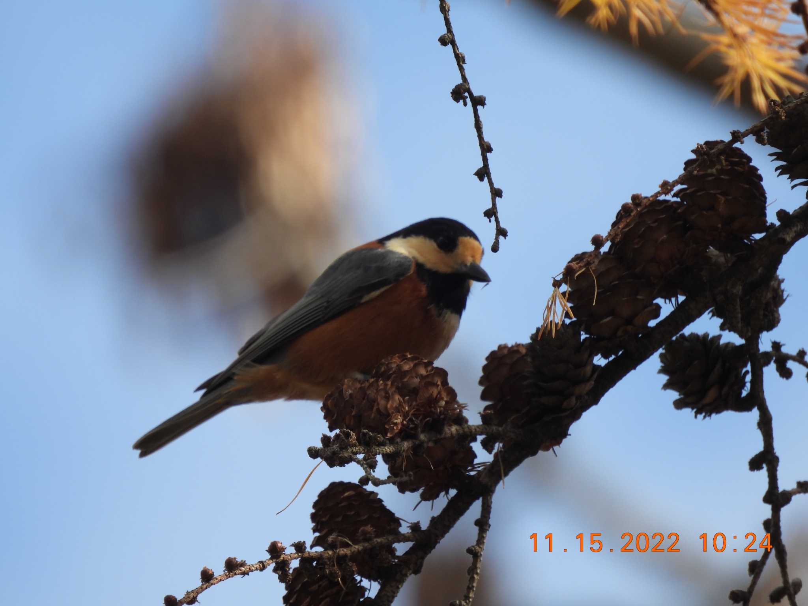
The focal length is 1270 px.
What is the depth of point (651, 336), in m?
0.27
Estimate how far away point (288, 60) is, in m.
0.46
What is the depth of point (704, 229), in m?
0.27
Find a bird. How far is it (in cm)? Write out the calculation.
Position in the image: (348, 324)
Edges: (135, 447), (479, 244)
Size in pixels = √((479 - 135)² + (447 - 244)²) = 399 px
Physical size ≈ 13.2 cm
Distance from the camera = focal length × physical size / size in pixels = 1270 × 13.2 / 399 = 42.0 cm
